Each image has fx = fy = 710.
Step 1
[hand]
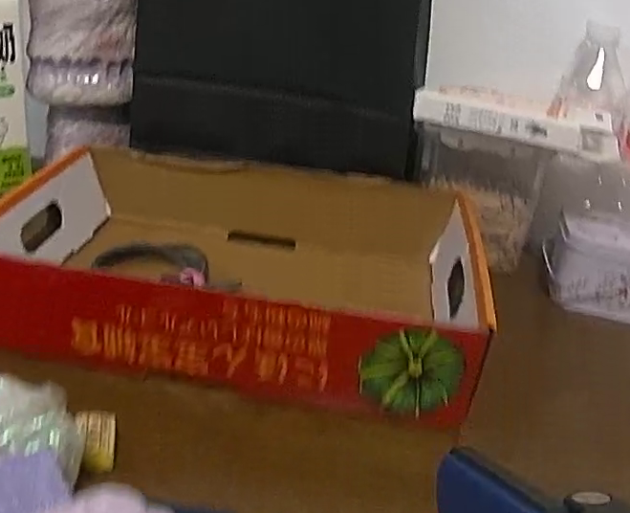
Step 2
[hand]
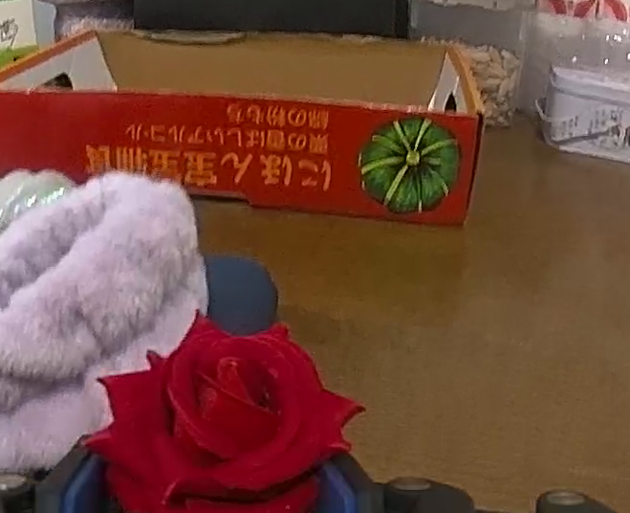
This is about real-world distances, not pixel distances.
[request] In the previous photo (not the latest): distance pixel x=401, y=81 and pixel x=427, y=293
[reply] Pixel x=401, y=81 and pixel x=427, y=293 sit about 167 mm from each other.
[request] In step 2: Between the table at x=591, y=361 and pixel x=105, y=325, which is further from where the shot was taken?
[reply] Of pixel x=105, y=325 and the table at x=591, y=361, the more remote from the camera is the table at x=591, y=361.
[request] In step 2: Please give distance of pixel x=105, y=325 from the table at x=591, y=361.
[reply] The 3D distance between pixel x=105, y=325 and the table at x=591, y=361 comes to 219 mm.
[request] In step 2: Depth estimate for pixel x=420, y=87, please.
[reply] The camera sees pixel x=420, y=87 at a depth of 605 mm.
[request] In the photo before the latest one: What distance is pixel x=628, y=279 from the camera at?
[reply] The distance from the camera to pixel x=628, y=279 comes out to 541 mm.
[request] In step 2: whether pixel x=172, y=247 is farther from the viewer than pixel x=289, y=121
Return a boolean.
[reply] false
